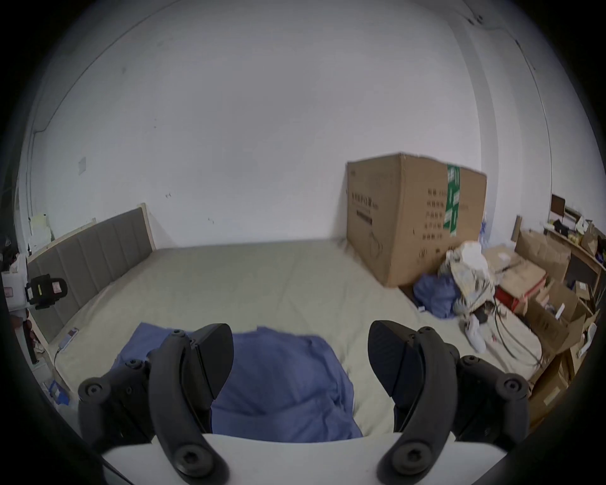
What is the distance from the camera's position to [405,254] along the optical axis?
0.603 m

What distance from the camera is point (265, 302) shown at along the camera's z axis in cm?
60.6

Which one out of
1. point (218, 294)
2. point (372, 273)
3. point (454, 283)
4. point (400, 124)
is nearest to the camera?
point (454, 283)

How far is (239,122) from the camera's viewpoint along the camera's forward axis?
91.3cm

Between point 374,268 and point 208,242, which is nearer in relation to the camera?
point 374,268

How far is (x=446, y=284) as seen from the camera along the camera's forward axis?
479mm

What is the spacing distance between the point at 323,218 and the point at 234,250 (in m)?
0.608

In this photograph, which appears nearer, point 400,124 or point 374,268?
point 374,268

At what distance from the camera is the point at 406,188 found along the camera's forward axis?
0.514m

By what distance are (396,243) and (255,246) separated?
2.699 ft

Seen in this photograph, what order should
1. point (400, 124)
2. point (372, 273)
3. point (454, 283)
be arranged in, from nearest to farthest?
point (454, 283) → point (372, 273) → point (400, 124)

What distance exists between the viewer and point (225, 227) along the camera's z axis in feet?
3.772

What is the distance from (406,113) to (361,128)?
39.2 cm

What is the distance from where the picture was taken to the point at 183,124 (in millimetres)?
864

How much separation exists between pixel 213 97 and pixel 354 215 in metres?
1.202

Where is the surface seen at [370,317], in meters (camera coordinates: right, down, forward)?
(0.211, 0.234, 0.511)

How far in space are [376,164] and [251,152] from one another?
2.443 ft

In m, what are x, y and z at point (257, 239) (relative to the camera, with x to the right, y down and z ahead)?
(-0.311, -0.027, 1.194)

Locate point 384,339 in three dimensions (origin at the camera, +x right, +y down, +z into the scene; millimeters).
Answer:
(48, 57, 89)

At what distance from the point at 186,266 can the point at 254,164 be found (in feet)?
2.379

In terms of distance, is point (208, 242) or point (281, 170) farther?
point (208, 242)

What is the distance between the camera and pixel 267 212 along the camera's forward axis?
1.137 meters

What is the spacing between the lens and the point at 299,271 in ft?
2.627
